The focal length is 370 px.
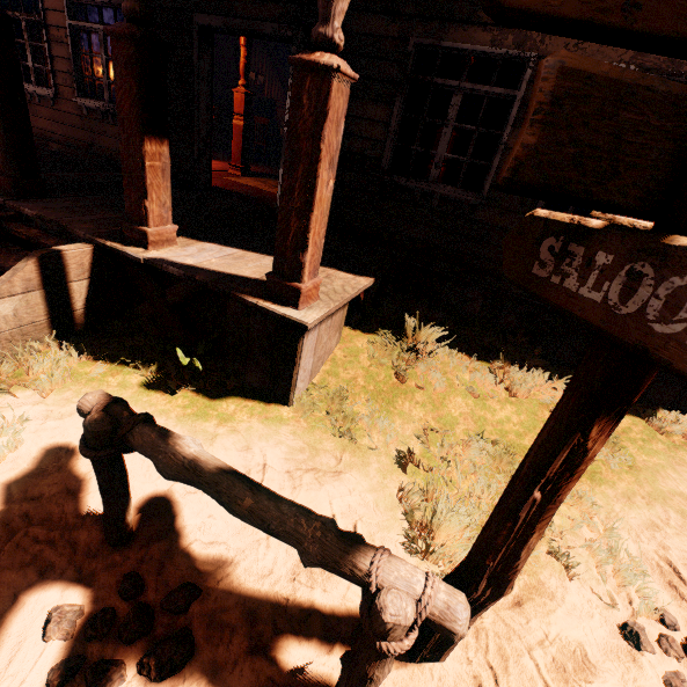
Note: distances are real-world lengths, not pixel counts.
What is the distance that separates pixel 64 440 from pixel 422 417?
2.94 m

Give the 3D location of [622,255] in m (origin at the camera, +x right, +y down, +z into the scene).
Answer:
(0.72, -0.23, 0.98)

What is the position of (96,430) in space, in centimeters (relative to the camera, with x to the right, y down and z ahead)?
(-114, 40, 168)

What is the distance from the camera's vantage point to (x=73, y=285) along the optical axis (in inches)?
137

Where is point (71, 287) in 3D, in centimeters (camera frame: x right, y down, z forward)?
(-259, -53, 347)

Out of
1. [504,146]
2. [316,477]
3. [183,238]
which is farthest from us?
[504,146]

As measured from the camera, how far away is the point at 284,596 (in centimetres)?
208

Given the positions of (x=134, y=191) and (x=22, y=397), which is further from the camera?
(x=134, y=191)

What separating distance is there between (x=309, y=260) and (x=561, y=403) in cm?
214

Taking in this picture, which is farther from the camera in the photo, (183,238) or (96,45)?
(96,45)

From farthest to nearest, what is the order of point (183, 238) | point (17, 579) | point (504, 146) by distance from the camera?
point (504, 146), point (183, 238), point (17, 579)

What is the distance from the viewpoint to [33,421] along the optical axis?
2.74 meters

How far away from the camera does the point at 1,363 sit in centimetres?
310

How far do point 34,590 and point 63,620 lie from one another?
0.90 ft

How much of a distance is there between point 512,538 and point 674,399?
487 cm

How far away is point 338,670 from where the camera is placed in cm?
185

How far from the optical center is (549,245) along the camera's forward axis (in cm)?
126

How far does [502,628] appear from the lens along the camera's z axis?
7.12ft

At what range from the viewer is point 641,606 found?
7.85 ft

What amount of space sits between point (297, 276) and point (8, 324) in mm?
2522

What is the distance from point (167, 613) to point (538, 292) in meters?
2.31

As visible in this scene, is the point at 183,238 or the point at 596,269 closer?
the point at 596,269

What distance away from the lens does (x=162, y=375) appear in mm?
3416
